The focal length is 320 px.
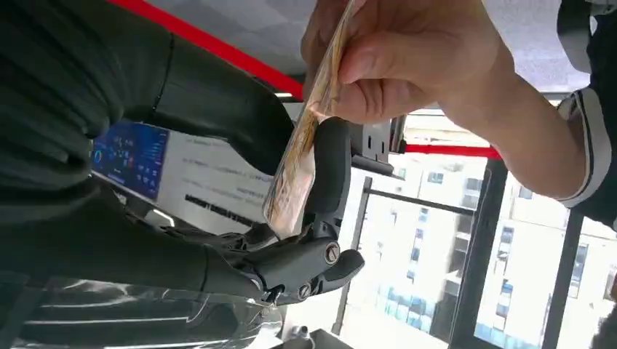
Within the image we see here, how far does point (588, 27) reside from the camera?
2.157ft
